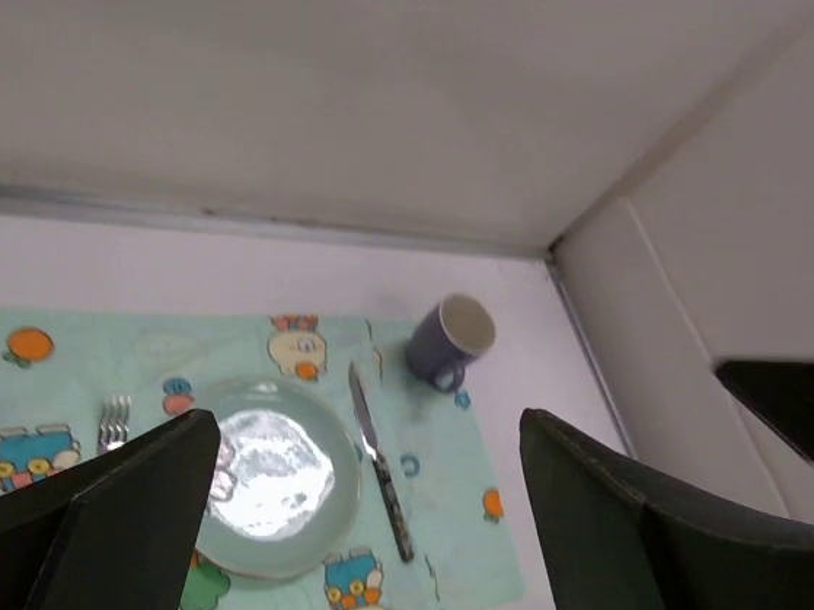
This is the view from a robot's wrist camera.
**Question:** I need to know which is nearer the camera, the mint-green placemat at [19, 377] or the knife at [372, 444].
**Answer:** mint-green placemat

**Question:** Tell me the actual length of the purple mug at [456, 334]. (in metres) Leave out the unit.
**Answer:** 0.12

**Question:** Which of the plate at [284, 495] or the purple mug at [456, 334] is the shorter distance from the camera?
**Answer:** plate

**Question:** Judging by the image, how wide do you think the purple mug at [456, 334] is? (in metres) Leave out the unit.
**Answer:** 0.08

**Question:** Kindly provide the distance between the plate at [284, 495] and the mint-green placemat at [19, 377]. (in metres) Leave out the unit.
**Answer:** 0.26

